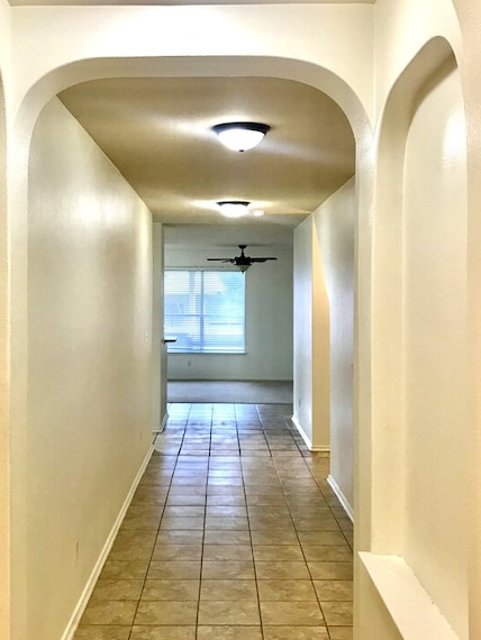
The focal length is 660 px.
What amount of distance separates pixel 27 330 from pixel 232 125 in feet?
5.76

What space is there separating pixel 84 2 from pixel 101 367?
235cm

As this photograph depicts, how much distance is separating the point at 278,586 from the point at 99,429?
54.5 inches

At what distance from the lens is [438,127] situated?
5.84 ft

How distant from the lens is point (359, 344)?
237 centimetres

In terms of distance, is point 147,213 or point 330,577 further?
point 147,213

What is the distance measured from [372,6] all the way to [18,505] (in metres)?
1.98

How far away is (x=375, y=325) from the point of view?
2.17 m

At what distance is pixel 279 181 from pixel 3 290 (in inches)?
144

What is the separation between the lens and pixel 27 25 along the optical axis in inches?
80.9

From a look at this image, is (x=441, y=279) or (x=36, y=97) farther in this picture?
(x=36, y=97)

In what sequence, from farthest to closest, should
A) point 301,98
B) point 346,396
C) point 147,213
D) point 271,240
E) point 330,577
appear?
point 271,240
point 147,213
point 346,396
point 330,577
point 301,98

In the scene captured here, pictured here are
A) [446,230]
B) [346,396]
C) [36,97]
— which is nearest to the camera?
[446,230]

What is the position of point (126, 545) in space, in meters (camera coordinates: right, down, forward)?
(-0.77, 1.52, 4.47)

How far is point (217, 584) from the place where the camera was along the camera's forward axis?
12.8 ft

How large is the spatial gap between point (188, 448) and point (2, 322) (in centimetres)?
547

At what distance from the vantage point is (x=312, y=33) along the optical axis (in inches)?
83.4

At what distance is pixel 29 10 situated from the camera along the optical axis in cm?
205

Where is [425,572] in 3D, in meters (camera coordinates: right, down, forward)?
(0.52, 0.71, 1.93)

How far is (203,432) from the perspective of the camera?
26.8 feet

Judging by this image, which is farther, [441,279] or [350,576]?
[350,576]

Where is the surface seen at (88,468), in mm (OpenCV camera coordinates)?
(-834, 813, 3593)

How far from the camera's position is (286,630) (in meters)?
3.39
